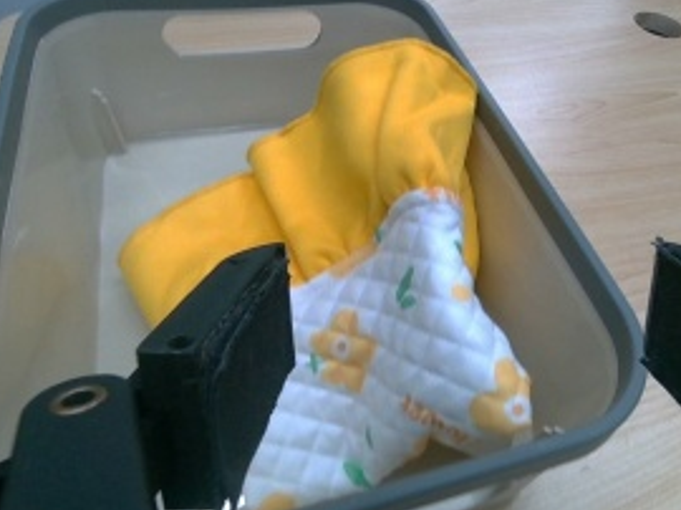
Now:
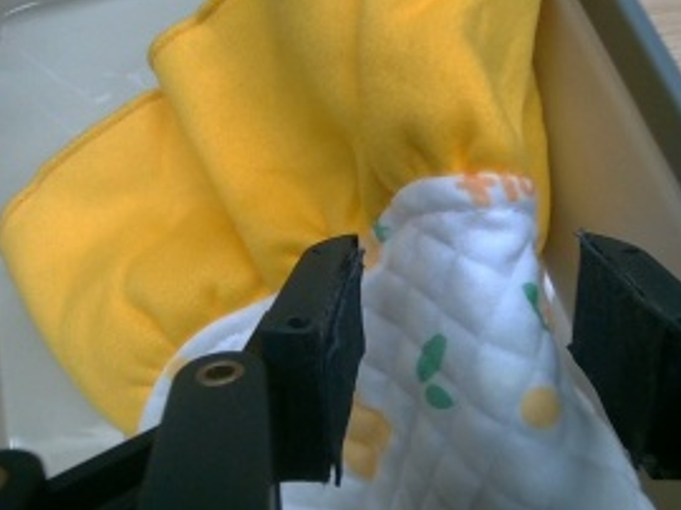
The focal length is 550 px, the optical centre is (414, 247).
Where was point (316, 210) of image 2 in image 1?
[340, 234]
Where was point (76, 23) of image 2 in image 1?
[176, 150]
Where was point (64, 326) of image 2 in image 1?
[165, 299]
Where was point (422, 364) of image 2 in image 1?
[399, 292]
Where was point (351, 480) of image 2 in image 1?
[345, 397]
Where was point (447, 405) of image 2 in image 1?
[413, 303]
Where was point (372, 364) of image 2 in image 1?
[365, 311]
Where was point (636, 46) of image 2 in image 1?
[513, 154]
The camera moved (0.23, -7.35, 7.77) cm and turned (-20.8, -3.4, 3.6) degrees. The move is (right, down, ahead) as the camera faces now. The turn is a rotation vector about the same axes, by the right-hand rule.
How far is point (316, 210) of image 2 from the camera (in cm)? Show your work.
In image 1: (340, 234)
Lens distortion: small
With the camera's turn undone = (340, 234) rotated by (20.8, 3.4, -3.6) degrees = (362, 28)
Disparity in y = 28 - 210 = -182 px
Pixels from centre = 28 - 247 = -219 px
Depth = (focal length · move down - pixels from centre · move ahead) / disparity = (550 · (-7.35) - (-219) · 7.77) / (-182) = (-4042.5 - (-1701.63)) / (-182) = -2340.87 / (-182) = 12.9 cm
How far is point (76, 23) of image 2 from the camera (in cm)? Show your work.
In image 1: (176, 150)
Lens distortion: small
With the camera's turn undone = (176, 150) rotated by (20.8, 3.4, -3.6) degrees = (172, -58)
Disparity in x = 172 - 76 = 96 px
Pixels from centre = 172 - 414 = -242 px
Depth = (focal length · move right - pixels from centre · move ahead) / disparity = (550 · 0.23 - (-242) · 7.77) / 96 = (126.5 - (-1880.34)) / 96 = 2006.84 / 96 = 20.9 cm
